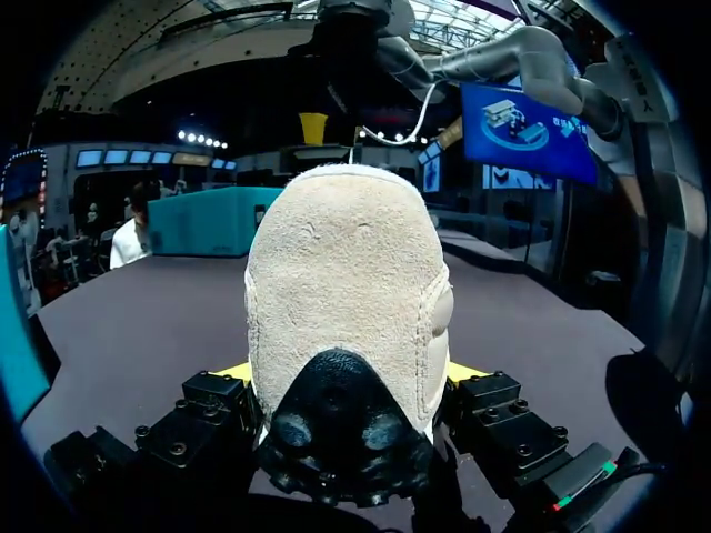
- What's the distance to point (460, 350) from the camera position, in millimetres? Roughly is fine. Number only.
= 173
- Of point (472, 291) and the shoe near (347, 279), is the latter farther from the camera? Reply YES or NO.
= NO
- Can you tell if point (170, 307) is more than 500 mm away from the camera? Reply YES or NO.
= NO
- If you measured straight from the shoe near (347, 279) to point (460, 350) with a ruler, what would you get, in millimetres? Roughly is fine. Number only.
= 146
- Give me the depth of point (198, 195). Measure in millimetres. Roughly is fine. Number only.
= 389
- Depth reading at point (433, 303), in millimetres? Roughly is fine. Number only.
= 78
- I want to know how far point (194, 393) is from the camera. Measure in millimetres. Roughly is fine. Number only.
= 65
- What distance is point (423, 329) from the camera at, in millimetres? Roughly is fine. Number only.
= 76
